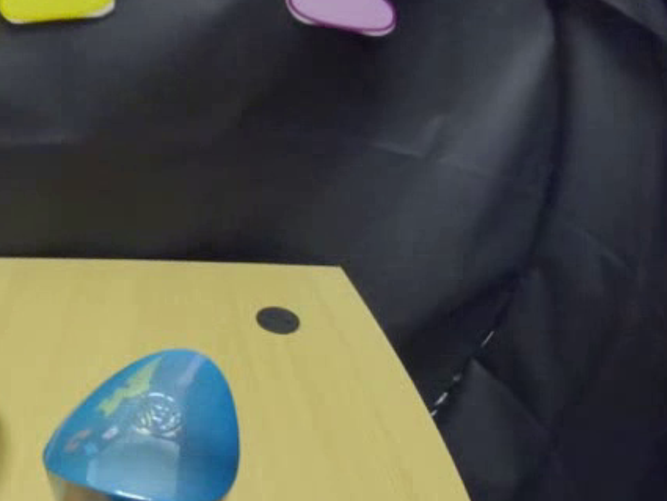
Question: What's the spatial distance between point <306, 459> and point <479, 85>?
A: 0.386 meters
B: 1.175 meters
C: 0.674 meters
D: 0.221 meters
Answer: C

Question: How far does point <167, 68> lie from the point of view of this shot?
A: 0.596 meters
B: 1.098 meters
Answer: A

Question: Find which of point <10, 255> and point <275, 475> lies farther from the camera.
A: point <10, 255>
B: point <275, 475>
Answer: A

Question: From where this photo was taken, how far away is point <490, 124>?
A: 0.444 meters
B: 0.821 meters
C: 1.518 meters
Answer: B

Question: What is the distance between the camera and point <479, 85>?
A: 1.204 meters
B: 1.846 meters
C: 0.785 meters
Answer: C

Question: Estimate depth: point <83, 19>.
A: 0.537 meters
B: 1.636 meters
C: 0.779 meters
D: 1.129 meters
Answer: A

Question: Is point <306, 459> less than 1 meter away from where the picture was taken?
A: No
B: Yes
Answer: B

Question: Could you work out the distance between point <167, 68> and point <10, 255>?
A: 0.390 meters
B: 0.091 meters
C: 0.189 meters
Answer: A

